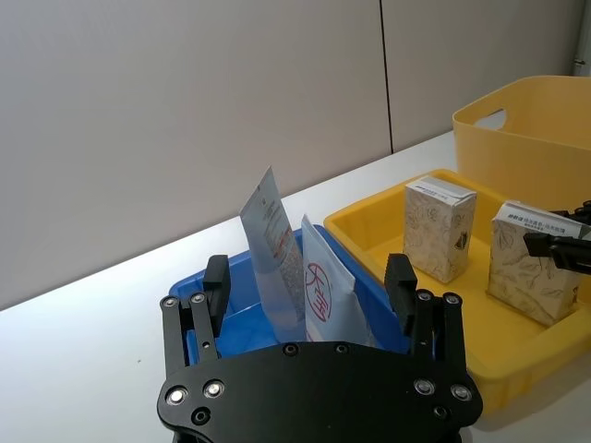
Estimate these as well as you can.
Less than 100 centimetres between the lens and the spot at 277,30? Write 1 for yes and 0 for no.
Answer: 1
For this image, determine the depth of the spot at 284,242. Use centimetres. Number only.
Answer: 27.0
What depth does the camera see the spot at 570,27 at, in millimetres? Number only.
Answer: 750
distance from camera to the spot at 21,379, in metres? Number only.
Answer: 0.370
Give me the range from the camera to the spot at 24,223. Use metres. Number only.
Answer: 0.442
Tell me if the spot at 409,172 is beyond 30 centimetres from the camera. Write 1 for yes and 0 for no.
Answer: 1
